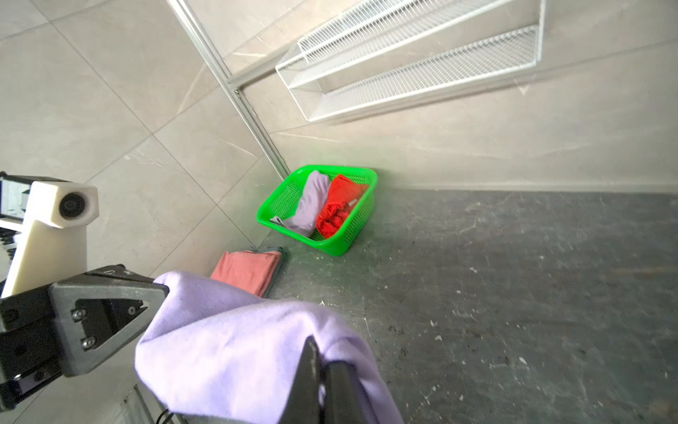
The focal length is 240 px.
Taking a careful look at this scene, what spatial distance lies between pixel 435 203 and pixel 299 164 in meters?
0.513

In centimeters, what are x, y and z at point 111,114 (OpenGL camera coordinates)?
(-51.9, 22.5, -58.1)

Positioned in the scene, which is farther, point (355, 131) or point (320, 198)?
point (320, 198)

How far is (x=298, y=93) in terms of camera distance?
21.76 inches

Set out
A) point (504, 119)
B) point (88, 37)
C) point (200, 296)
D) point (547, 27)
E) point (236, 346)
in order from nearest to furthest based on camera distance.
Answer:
point (236, 346), point (200, 296), point (547, 27), point (504, 119), point (88, 37)

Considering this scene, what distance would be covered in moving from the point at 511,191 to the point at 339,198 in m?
0.394

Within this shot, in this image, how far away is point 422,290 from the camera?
1.553ft

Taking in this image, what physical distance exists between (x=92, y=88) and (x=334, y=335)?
2.565 feet

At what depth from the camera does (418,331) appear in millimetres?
428

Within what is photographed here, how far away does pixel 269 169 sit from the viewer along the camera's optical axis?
94.2cm

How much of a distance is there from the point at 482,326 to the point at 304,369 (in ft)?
1.429

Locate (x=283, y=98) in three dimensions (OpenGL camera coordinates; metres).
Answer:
(-0.125, 0.329, -0.733)

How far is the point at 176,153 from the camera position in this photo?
692mm

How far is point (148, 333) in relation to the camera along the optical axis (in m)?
0.168

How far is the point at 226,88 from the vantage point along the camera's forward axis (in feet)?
2.563

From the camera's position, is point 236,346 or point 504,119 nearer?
point 236,346

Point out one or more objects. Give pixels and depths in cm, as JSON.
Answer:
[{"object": "green basket", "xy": [279, 205], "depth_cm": 82.4}, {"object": "folded dusty-pink t-shirt", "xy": [249, 269], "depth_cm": 66.8}, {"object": "red t-shirt", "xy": [339, 207], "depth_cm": 60.6}]

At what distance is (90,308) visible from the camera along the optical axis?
0.606 ft
